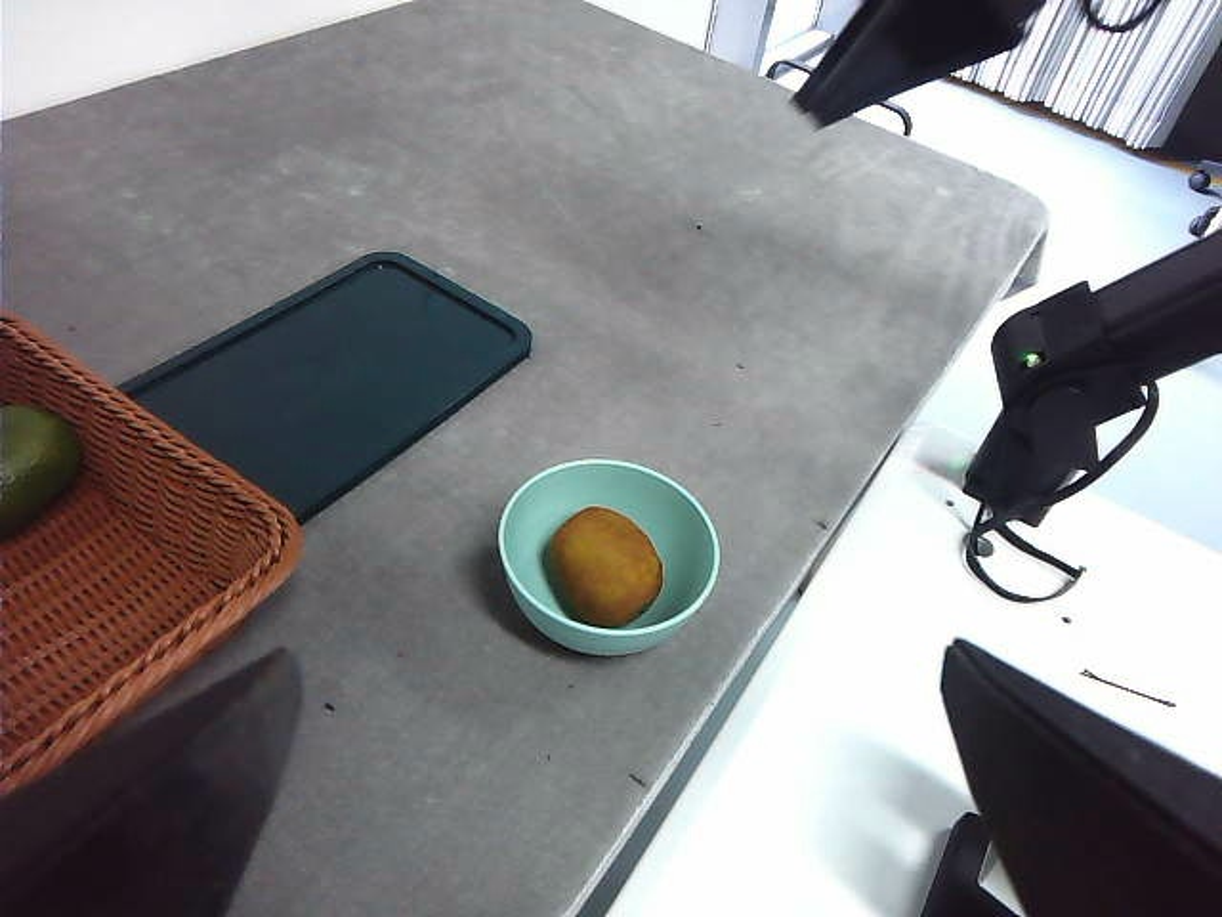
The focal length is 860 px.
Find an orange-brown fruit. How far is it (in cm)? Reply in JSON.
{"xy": [606, 566], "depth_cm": 46.6}
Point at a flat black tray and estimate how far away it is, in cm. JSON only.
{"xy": [327, 373], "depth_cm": 59.2}
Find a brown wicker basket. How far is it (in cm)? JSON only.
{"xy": [115, 554], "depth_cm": 46.4}
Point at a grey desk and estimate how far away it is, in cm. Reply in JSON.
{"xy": [764, 287], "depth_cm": 75.0}
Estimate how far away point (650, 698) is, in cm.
46.3
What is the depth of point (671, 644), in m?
0.489
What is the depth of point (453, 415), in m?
0.587
